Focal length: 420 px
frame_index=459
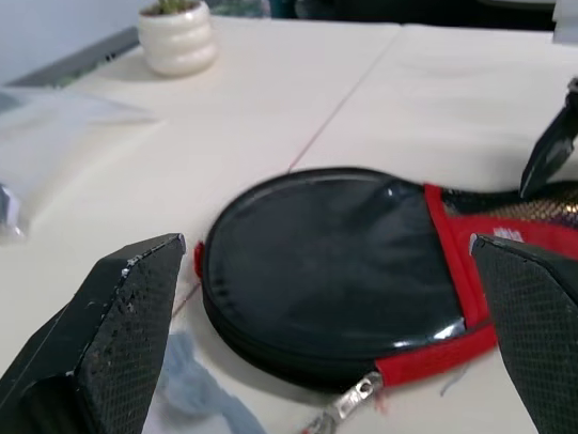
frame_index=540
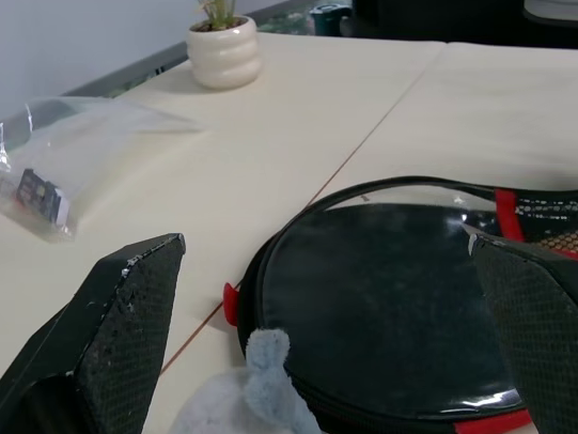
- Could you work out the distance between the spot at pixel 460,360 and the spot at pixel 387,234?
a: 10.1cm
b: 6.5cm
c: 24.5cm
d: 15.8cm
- a
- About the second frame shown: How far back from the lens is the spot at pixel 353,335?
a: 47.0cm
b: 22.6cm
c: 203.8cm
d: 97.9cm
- b
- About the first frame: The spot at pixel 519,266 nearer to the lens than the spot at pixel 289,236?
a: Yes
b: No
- a
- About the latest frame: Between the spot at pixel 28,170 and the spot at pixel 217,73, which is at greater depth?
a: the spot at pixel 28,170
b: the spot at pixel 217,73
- b
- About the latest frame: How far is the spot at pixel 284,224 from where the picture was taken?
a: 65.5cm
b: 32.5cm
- b
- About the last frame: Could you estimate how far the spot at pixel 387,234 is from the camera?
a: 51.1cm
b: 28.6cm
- b
